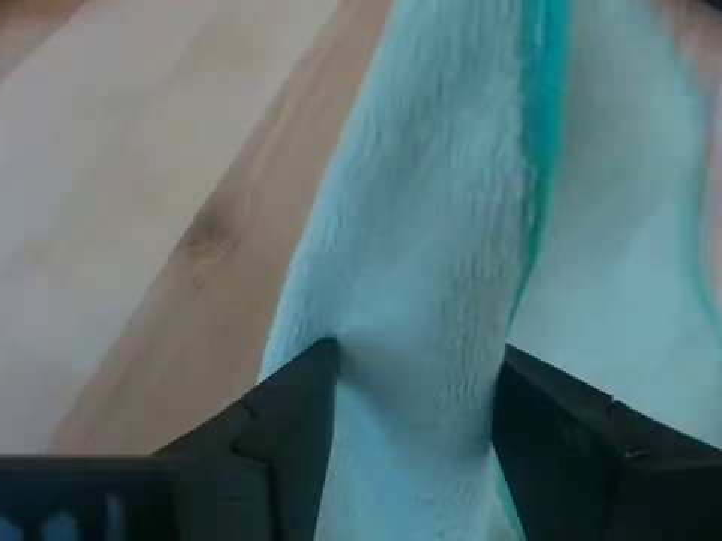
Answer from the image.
- more distant: point (662, 190) or the raised strip at (421, 271): point (662, 190)
- point (691, 78) depth (from camera) (centimetres): 27.9
- lens-to-point (668, 163) distance (centimetres): 24.7
